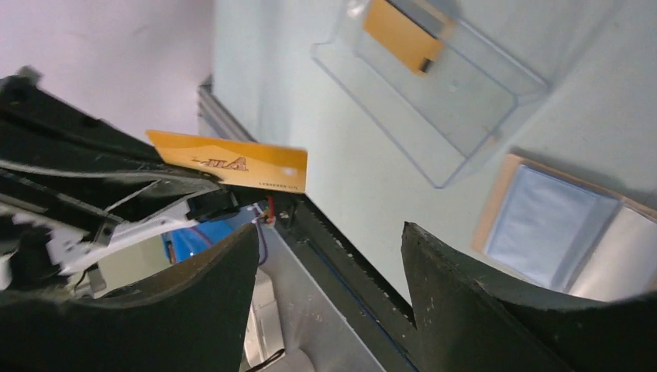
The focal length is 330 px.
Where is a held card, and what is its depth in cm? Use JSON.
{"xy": [228, 160], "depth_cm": 18.7}
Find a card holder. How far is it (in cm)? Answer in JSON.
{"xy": [542, 229], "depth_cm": 27.5}
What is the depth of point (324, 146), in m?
0.47
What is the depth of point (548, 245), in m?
0.28
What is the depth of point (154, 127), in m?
0.76
